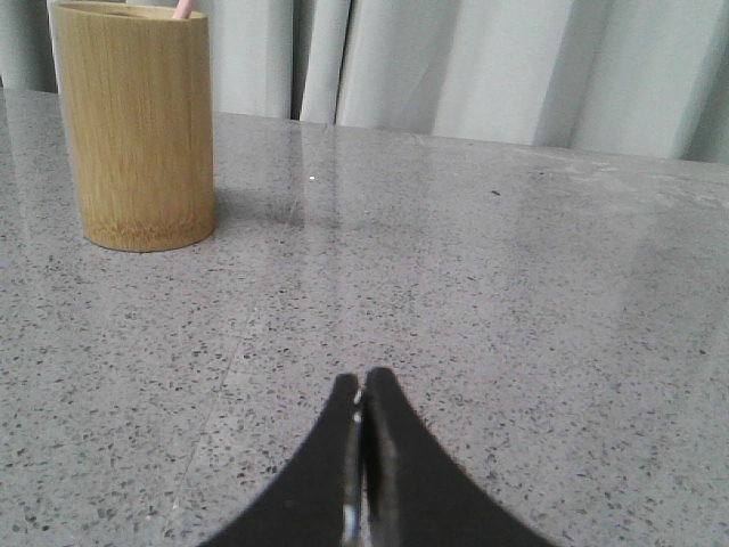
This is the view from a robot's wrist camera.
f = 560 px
Is it the surface at (329,446) or the surface at (109,230) that's closer to the camera? Reply in plain English.
Answer:
Of the two, the surface at (329,446) and the surface at (109,230), the one nearest the camera is the surface at (329,446).
Tell me the distance from the camera to the surface at (163,248). Reply in plain English.
Answer:
In camera coordinates, the surface at (163,248) has a depth of 0.332 m.
What's the distance between the surface at (704,437) and the surface at (163,248)? Reply in plain English.
Answer:
The real-world distance between the surface at (704,437) and the surface at (163,248) is approximately 0.288 m.
Let me know how far beyond the surface at (450,511) the surface at (521,385) sits along the viewing direction. Reply in plain English.
Answer:
Compared with the surface at (450,511), the surface at (521,385) is farther from the lens by 0.187 m.
Give me the range from the camera to the surface at (704,437). Reply in plain English.
Answer:
From the viewpoint of this photo, the surface at (704,437) is 0.235 m away.
Looking at this photo, what's the depth of the surface at (147,168)? Reply in plain English.
Answer:
The distance from the camera to the surface at (147,168) is 0.305 m.
